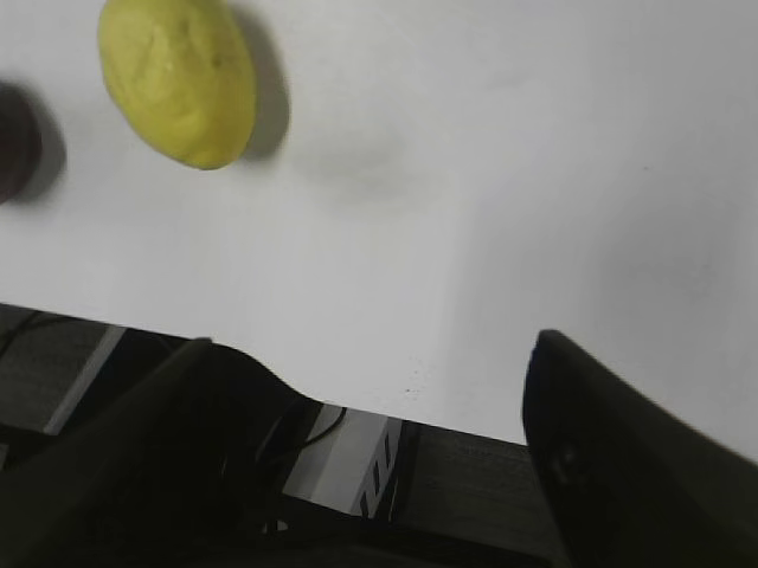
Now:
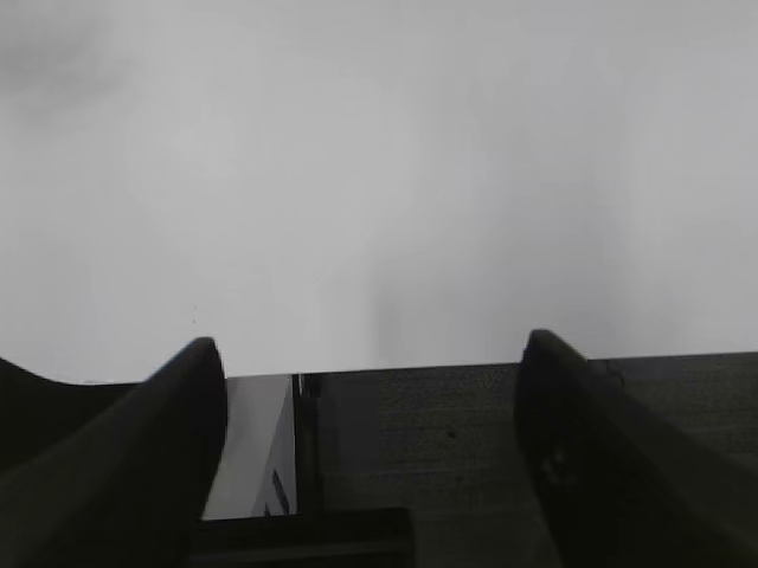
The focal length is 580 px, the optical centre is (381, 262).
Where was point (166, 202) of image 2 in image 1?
[431, 263]
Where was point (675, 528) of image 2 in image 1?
on the gripper
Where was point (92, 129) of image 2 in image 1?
[389, 195]
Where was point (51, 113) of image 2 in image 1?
[360, 176]
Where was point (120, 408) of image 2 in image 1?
on the gripper
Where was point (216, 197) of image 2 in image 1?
[473, 267]
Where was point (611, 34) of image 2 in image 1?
out of view
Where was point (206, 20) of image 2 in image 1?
[509, 128]
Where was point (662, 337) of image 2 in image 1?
out of view
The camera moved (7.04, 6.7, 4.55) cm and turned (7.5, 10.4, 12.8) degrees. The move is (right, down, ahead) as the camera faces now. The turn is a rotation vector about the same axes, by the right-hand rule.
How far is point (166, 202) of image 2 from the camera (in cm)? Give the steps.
In image 1: (431, 263)
Lens distortion: small
Without the rotation = (431, 263) rotated by (-7.5, -10.4, -12.8) degrees = (334, 340)
Shift in x = 334 - 166 = 168 px
Pixels from centre = 334 - 381 = -47 px
Depth = (focal length * move right - pixels from centre * move ahead) / shift = (580 * 7.04 - (-47) * 4.55) / 168 = (4083.2 - (-213.85)) / 168 = 4297.05 / 168 = 25.6 cm
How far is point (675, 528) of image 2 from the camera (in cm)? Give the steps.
In image 1: it moves with the camera, so can't triangulate
Estimated depth ≈ 6.6 cm
